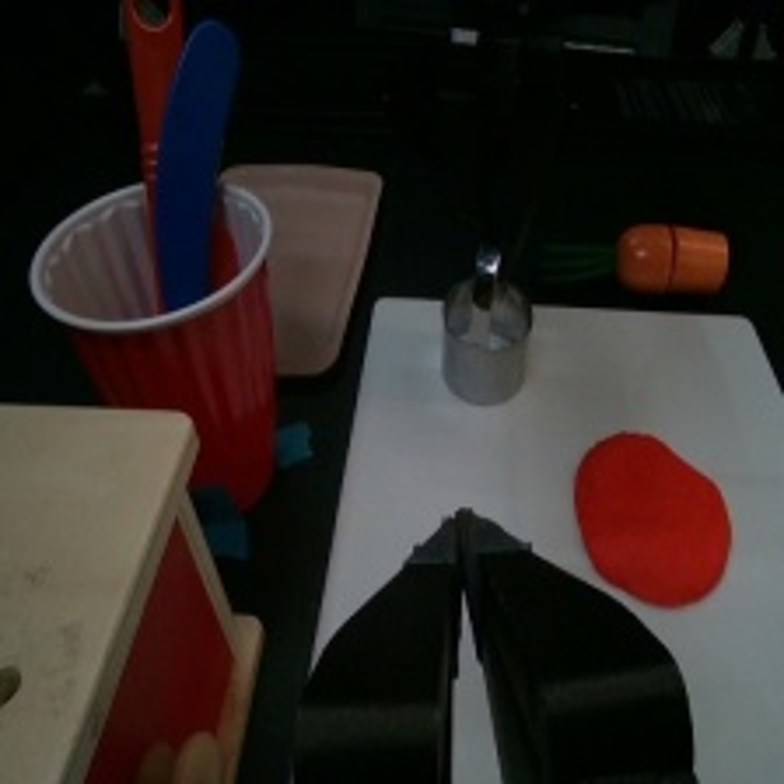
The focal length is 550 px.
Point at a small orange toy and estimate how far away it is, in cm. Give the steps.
Pixel: (673, 257)
Edge pixels: (617, 259), (729, 259)
Apparent size = 729 - 617 = 112 px
Real size ≈ 7.7 cm
Depth = focal length × real size / apparent size = 550 × 7.7 / 112 = 37.8 cm
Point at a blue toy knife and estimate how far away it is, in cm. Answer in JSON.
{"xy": [197, 159], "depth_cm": 24.5}
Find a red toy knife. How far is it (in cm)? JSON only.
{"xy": [148, 75], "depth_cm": 24.7}
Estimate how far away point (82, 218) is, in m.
0.251
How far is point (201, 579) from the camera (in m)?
0.205
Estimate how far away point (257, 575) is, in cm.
27.2
